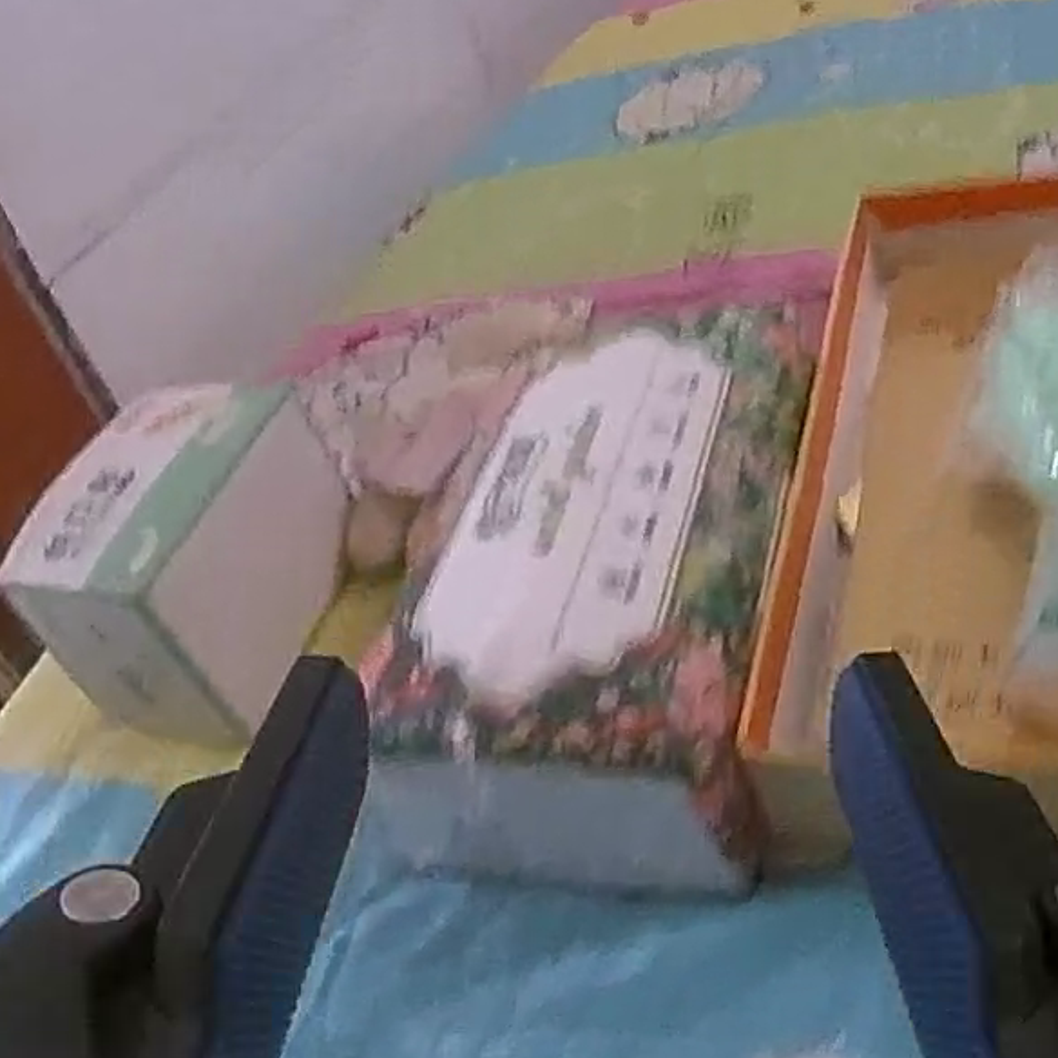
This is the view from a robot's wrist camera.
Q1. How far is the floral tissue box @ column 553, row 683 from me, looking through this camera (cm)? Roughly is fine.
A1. Maybe 21cm.

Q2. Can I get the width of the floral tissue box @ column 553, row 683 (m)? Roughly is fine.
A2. Probably around 0.07m.

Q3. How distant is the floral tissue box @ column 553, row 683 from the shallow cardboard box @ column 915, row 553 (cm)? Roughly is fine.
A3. Straight line: 11cm.

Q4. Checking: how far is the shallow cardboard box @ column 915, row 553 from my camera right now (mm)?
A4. Roughly 278mm.

